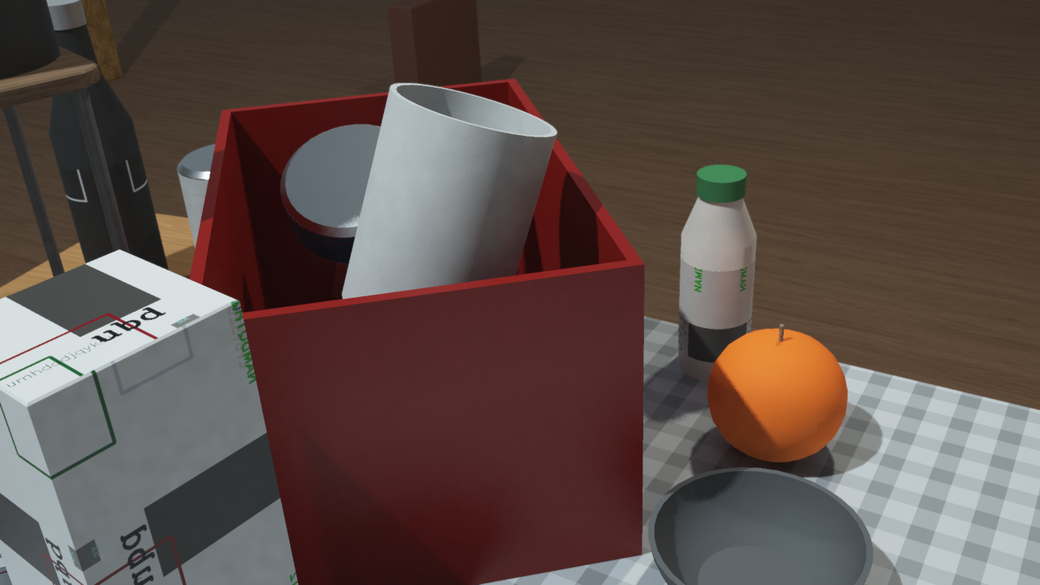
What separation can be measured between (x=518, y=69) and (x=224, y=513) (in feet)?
11.106

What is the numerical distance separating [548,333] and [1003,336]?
5.592 feet

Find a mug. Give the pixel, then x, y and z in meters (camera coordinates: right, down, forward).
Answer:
(447, 191), at (-0.033, -0.046, 0.465)

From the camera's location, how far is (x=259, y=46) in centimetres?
411.6

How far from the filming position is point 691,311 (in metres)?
0.655

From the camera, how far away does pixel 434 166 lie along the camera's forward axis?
0.462 m

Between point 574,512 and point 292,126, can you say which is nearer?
point 574,512

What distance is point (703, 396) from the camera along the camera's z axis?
657 millimetres

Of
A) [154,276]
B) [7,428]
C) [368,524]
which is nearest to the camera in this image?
[7,428]

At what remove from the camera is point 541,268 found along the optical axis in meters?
0.678

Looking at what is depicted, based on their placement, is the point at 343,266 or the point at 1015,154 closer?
the point at 343,266

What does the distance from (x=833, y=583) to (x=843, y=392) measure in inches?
4.62

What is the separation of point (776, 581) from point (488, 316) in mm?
202

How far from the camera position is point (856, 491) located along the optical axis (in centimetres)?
56.8

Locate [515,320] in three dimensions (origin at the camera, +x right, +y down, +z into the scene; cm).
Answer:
(-0.2, 1.2, 45.2)

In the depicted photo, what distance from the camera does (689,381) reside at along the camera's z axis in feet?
2.206

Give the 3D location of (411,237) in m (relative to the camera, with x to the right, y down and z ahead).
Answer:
(-0.051, -0.025, 0.474)

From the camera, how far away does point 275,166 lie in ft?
2.300
